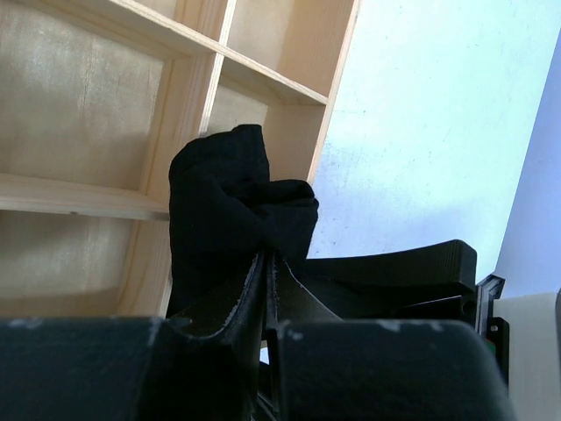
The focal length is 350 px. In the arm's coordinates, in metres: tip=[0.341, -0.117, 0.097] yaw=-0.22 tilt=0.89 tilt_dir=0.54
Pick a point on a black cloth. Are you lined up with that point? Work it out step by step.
Black cloth: at (230, 212)
Where the gripper would land if lowered vertically: (179, 209)
Offset right in the picture ≈ -0.020 m, ignoring height (the point only appears right of the landing spot because of the viewpoint)
Offset up in the picture ≈ 0.023 m
Picture right, in the arm's axes = (cos(yaw), sin(yaw)) = (cos(-0.22), sin(-0.22)) = (0.976, -0.218)
Picture up, in the arm's axes = (-sin(yaw), cos(yaw)) = (0.218, 0.976)
Move = offset right × picture right + offset up × picture up = -0.020 × (0.976, -0.218) + 0.023 × (0.218, 0.976) = (-0.015, 0.027) m
Target = tip + move = (0.341, -0.117) + (-0.015, 0.027) = (0.326, -0.090) m
Distance to move = √((-0.015)² + 0.027²) = 0.031 m
Lined up (within 0.02 m)? 0.031 ≥ 0.02, so no
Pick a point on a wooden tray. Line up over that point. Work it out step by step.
Wooden tray: at (111, 82)
Where the gripper would land if lowered vertically: (179, 209)
Offset right in the picture ≈ -0.030 m
Offset up in the picture ≈ 0.071 m
Picture right, in the arm's axes = (cos(yaw), sin(yaw)) = (cos(-0.22), sin(-0.22)) = (0.976, -0.218)
Picture up, in the arm's axes = (-sin(yaw), cos(yaw)) = (0.218, 0.976)
Move = offset right × picture right + offset up × picture up = -0.030 × (0.976, -0.218) + 0.071 × (0.218, 0.976) = (-0.014, 0.076) m
Target = tip + move = (0.341, -0.117) + (-0.014, 0.076) = (0.327, -0.041) m
Distance to move = √((-0.014)² + 0.076²) = 0.077 m
Already lined up (within 0.02 m)? 0.077 ≥ 0.02, so no
